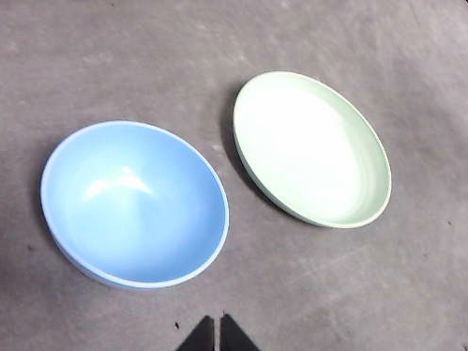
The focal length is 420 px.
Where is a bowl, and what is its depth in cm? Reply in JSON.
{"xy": [134, 202], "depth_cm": 35.9}
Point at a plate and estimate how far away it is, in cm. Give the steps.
Location: (310, 147)
Opposite edges: (244, 85), (377, 218)
Span in the image = sqrt((377 - 244)**2 + (218 - 85)**2) = 188 px
Real span ~ 20.2 cm
Distance from the camera = focal length * real span / span in the image = 420 * 20.2 / 188 = 45.1 cm
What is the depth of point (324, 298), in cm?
40.7
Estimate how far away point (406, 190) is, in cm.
53.7
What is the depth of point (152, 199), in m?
0.365
